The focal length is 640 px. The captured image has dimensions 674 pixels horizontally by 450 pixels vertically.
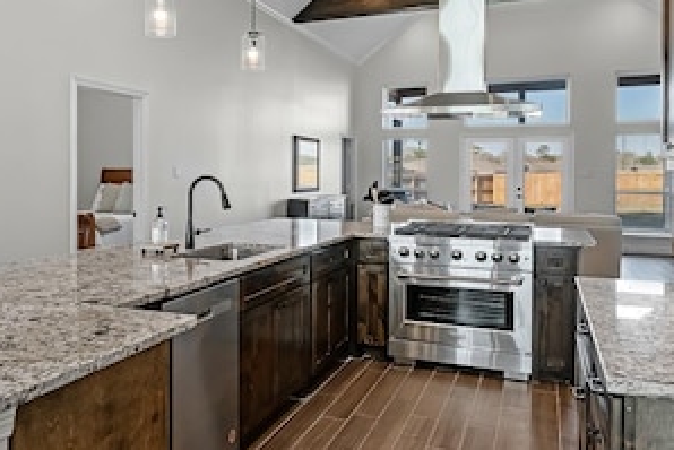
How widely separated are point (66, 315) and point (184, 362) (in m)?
0.76

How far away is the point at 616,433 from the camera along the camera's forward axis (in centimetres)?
151

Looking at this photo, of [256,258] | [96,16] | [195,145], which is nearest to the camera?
[256,258]

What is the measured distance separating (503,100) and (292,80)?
15.2 feet

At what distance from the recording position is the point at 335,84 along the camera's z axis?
1068cm

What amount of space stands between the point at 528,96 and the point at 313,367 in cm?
841

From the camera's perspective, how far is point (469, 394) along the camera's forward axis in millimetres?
3946

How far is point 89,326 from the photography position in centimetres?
158

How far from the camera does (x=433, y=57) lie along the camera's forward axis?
11139 mm

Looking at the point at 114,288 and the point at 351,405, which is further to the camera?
the point at 351,405

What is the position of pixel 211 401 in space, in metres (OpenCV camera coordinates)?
(-0.53, 0.72, 2.62)

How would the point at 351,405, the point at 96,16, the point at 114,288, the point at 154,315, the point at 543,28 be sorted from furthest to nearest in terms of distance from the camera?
the point at 543,28, the point at 96,16, the point at 351,405, the point at 114,288, the point at 154,315

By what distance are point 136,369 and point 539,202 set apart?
33.2 ft

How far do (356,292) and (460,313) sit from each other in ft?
2.33

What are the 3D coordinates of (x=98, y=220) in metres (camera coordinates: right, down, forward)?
(-2.57, -0.05, 6.60)

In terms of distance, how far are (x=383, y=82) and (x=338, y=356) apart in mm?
8017

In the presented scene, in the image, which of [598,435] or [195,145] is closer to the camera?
[598,435]

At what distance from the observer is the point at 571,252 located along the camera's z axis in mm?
4150

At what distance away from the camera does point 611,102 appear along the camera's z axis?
10556mm

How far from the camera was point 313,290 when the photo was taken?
383 centimetres

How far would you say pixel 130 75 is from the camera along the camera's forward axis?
199 inches

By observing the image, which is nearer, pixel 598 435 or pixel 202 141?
pixel 598 435

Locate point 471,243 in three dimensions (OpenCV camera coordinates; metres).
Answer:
(0.83, 0.11, 4.22)
